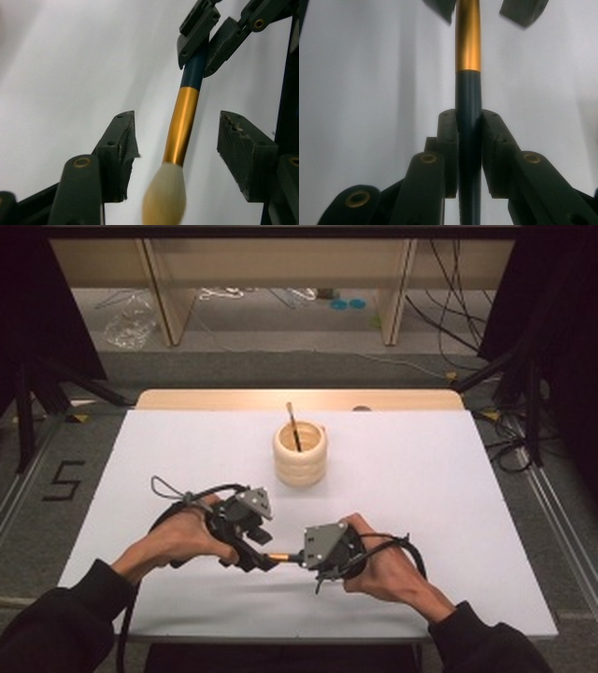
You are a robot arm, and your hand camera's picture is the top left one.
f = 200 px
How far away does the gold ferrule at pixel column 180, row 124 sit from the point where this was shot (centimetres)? 10.4
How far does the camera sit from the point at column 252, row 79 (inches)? 8.0
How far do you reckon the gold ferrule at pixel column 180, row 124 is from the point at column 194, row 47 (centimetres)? 5.1
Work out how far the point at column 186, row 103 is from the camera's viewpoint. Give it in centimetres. 10.6
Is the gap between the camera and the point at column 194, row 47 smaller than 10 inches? Yes
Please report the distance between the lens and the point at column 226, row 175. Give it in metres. 0.181
